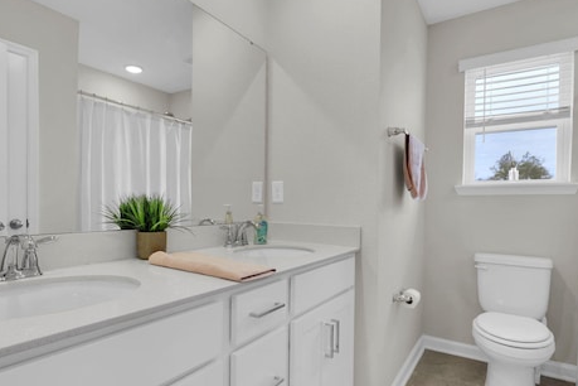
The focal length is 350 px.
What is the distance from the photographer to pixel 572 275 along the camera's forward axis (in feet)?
7.49

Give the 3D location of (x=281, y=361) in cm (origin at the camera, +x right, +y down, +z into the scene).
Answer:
(-3, 57, 114)

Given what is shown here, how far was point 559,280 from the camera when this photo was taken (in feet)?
7.59

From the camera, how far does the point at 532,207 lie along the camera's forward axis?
2396mm

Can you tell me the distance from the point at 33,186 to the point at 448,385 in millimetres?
2406

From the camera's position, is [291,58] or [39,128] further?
[291,58]

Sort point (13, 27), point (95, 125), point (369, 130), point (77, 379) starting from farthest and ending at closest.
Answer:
point (369, 130) → point (95, 125) → point (13, 27) → point (77, 379)

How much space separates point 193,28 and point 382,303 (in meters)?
1.61

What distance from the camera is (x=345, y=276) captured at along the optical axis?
1.61 meters

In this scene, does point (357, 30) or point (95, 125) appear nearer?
point (95, 125)

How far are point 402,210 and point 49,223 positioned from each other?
178cm

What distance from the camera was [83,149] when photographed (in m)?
1.16

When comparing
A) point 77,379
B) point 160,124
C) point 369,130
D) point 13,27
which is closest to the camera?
point 77,379

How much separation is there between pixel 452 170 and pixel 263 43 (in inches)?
64.8

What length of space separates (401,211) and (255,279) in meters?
1.33

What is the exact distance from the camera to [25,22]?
3.32 feet

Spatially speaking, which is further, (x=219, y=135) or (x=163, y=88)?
(x=219, y=135)

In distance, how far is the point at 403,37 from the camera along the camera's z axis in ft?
6.97

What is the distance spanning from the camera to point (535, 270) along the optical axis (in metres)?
2.22

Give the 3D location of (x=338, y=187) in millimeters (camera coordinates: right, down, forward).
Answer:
(248, -24, 1804)

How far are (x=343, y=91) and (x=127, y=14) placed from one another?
1.02 metres

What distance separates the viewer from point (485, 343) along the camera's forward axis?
6.20ft

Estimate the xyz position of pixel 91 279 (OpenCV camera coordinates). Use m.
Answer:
(-0.59, 0.26, 1.00)
